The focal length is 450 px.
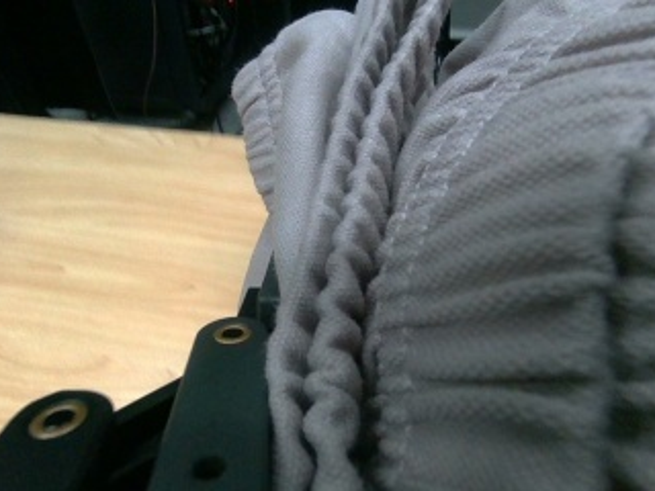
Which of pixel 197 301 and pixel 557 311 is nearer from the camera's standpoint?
pixel 557 311

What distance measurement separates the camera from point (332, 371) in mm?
69

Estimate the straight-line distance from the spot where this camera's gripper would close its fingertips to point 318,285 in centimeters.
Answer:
3.8

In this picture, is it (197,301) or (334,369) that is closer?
(334,369)

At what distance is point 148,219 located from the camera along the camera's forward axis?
1.131ft

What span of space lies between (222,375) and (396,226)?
3.7 cm

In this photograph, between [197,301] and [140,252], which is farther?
[140,252]

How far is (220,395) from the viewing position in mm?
65

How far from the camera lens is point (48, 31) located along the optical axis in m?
1.269

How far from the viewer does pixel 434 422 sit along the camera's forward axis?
0.062 metres

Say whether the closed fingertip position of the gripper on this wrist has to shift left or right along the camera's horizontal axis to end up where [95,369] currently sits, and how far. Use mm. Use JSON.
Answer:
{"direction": "left", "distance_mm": 140}

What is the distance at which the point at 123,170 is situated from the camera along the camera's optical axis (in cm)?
39.5

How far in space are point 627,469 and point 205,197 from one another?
0.345 m

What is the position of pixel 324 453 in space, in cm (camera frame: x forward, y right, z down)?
(6.1, 0.0, 2.9)

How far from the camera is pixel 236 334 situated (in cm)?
8.3

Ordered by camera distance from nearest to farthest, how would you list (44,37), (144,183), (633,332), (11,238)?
(633,332)
(11,238)
(144,183)
(44,37)

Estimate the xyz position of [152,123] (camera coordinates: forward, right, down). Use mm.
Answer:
(1495, -589, -410)

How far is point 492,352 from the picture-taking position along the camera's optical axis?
5.8 centimetres

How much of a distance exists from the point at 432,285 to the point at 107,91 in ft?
5.188

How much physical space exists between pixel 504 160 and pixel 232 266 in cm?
25.9

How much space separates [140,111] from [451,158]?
1.570m

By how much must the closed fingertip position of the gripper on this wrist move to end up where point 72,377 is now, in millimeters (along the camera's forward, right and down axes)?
(135, -151, 67)

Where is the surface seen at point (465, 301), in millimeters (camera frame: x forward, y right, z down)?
(62, 19, 8)

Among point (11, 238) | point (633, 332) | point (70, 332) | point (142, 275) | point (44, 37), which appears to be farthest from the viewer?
point (44, 37)

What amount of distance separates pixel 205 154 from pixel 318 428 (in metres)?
0.381

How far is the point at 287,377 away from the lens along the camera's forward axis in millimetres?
69

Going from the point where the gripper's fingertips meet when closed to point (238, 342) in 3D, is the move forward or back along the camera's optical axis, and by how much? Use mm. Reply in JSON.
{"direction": "back", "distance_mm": 34}
